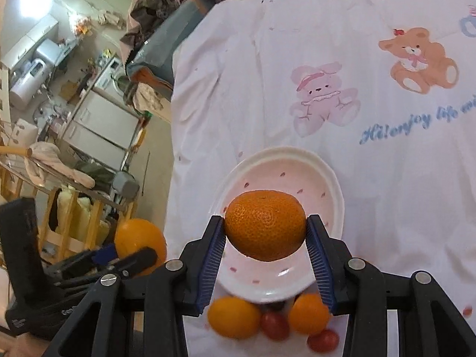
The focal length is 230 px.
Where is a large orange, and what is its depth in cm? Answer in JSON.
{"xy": [265, 224], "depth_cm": 10.5}
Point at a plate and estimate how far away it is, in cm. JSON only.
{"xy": [296, 171], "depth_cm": 29.9}
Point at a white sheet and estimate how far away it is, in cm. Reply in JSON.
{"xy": [462, 193], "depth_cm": 16.4}
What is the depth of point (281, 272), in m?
0.25
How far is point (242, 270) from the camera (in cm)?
27.1
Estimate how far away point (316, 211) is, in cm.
26.4
